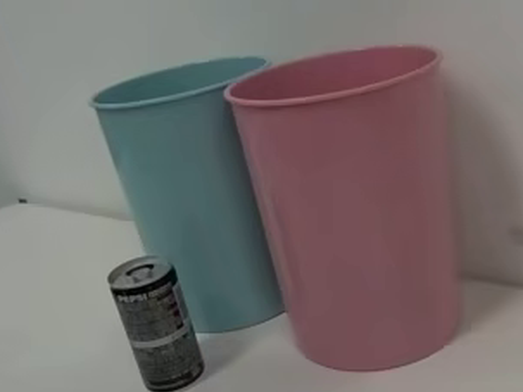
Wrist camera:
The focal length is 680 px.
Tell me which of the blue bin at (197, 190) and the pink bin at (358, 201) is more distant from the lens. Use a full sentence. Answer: Between the blue bin at (197, 190) and the pink bin at (358, 201), the more distant from the lens is the blue bin.
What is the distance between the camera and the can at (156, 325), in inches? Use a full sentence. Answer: The can at (156, 325) is at a depth of 20.7in.
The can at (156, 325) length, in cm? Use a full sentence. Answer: The length of the can at (156, 325) is about 11.1cm.
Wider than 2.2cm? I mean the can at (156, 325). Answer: Yep
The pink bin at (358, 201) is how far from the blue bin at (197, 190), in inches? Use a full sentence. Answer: The pink bin at (358, 201) lies at a distance from the blue bin at (197, 190) of about 6.4in.
